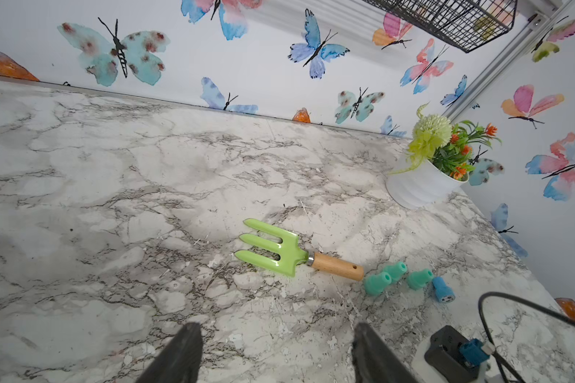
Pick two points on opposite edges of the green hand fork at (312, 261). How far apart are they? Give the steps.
Actual span ≈ 18.9 cm
Edges: (239, 236), (362, 279)
Span in pixels = sqrt((362 - 239)^2 + (279 - 236)^2) = 130 px
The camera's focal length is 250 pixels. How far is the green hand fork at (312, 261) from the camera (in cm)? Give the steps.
Distance from the camera = focal length * actual span / span in pixels = 250 * 18.9 / 130 = 36.3 cm
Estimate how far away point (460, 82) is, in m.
0.725
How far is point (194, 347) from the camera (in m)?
0.088
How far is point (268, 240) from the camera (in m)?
0.361
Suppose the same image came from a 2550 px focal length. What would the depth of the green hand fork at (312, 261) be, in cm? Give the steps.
Distance from the camera = focal length * actual span / span in pixels = 2550 * 18.9 / 130 = 370.7 cm
